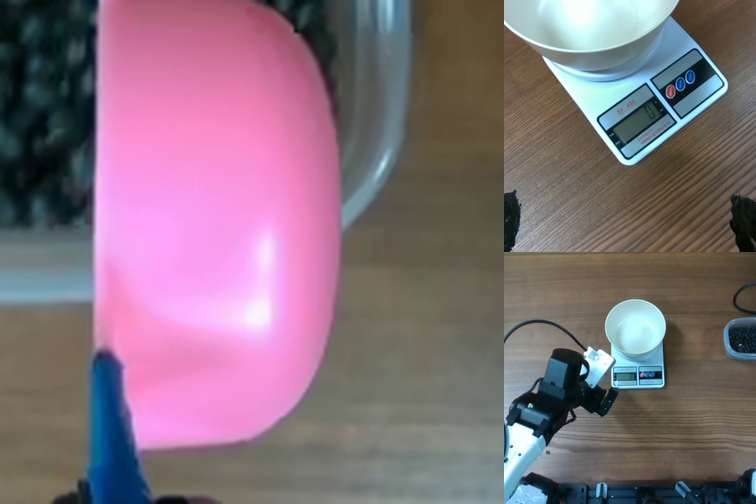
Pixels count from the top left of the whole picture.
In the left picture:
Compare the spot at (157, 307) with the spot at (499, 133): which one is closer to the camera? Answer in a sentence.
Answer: Comparing how far the spot at (157, 307) and the spot at (499, 133) are from the camera, the nearer is the spot at (157, 307).
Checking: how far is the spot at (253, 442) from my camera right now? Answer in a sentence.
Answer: Relative to the camera, the spot at (253, 442) sits at a depth of 31.1 cm.
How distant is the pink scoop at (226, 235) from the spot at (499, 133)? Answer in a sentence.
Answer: The estimated distance from the pink scoop at (226, 235) to the spot at (499, 133) is 20.0 cm.
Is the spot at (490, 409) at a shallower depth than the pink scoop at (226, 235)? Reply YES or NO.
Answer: NO
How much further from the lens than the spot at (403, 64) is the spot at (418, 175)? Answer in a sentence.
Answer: The spot at (418, 175) is farther from the camera than the spot at (403, 64) by 8.2 cm.
